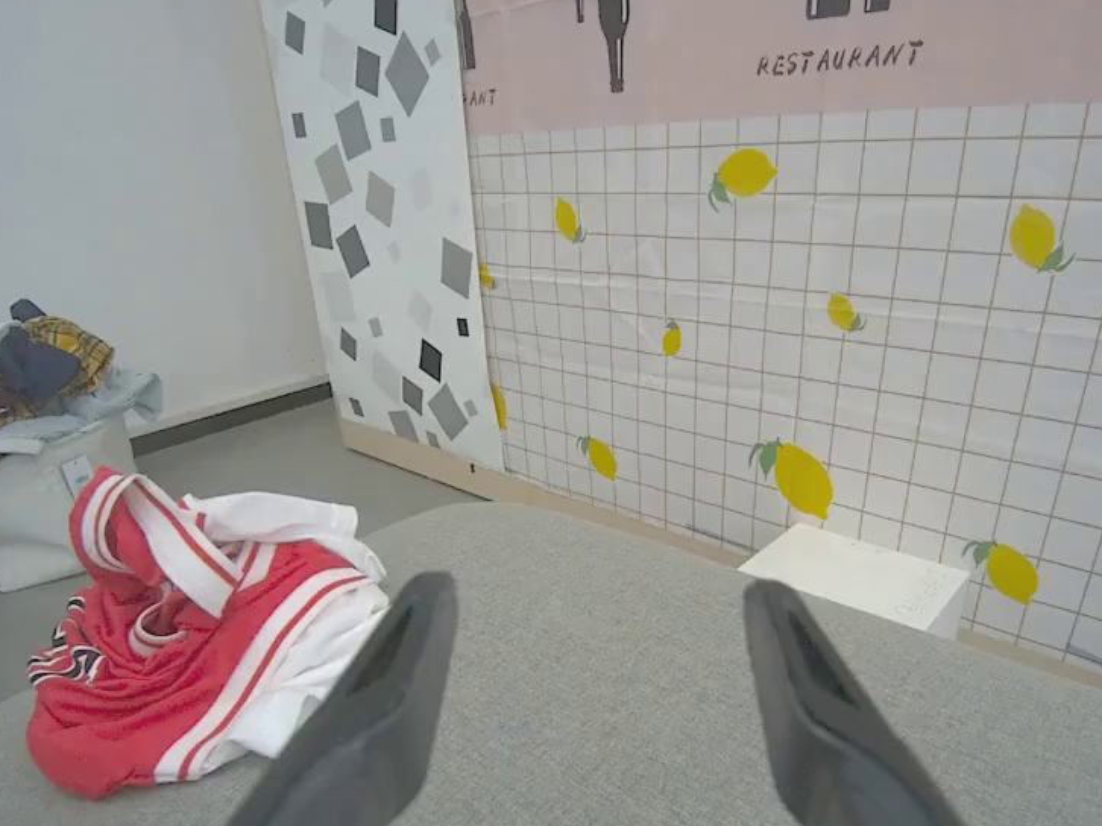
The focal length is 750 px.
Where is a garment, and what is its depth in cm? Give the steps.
Pixel: (217, 624)
Opposite edges: (185, 779), (229, 497)
Size in pixels = √((229 − 185)² + (779 − 497)²) = 285 px
True size ≈ 14.5 cm
Distance from the camera = focal length × true size / size in pixels = 750 × 14.5 / 285 = 38.2 cm
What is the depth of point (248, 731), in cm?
32.8
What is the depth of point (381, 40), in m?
1.145
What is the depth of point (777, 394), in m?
0.941
